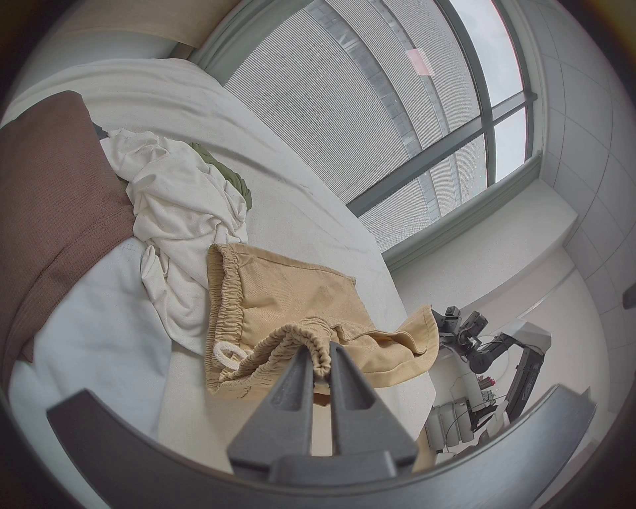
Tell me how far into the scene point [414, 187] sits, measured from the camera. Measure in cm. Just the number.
131.5
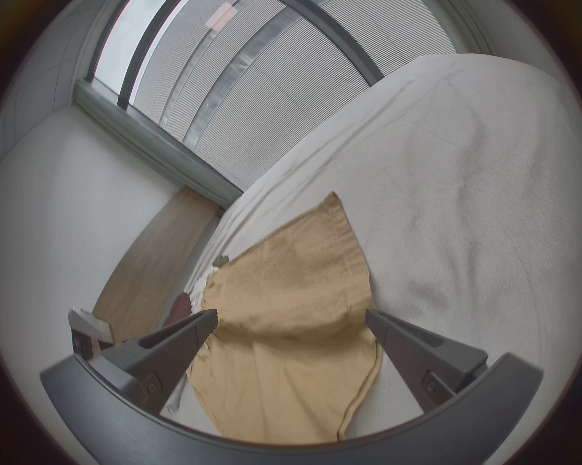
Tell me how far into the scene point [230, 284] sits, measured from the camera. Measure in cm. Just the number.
38.7
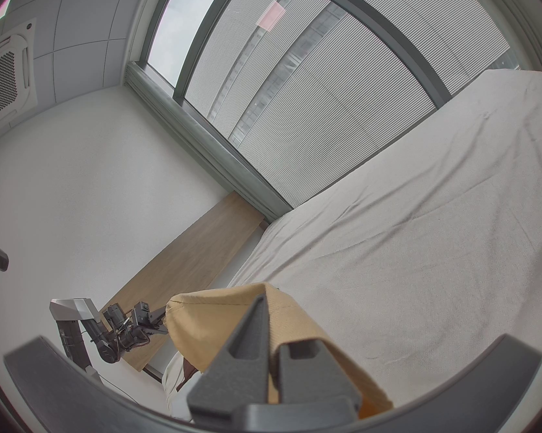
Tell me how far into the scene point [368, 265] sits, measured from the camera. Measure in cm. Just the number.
36.2
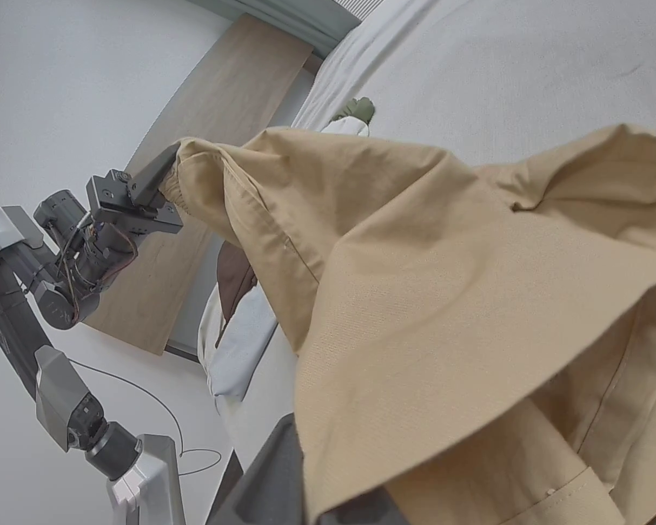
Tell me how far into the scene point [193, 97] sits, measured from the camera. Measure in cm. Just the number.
93.1
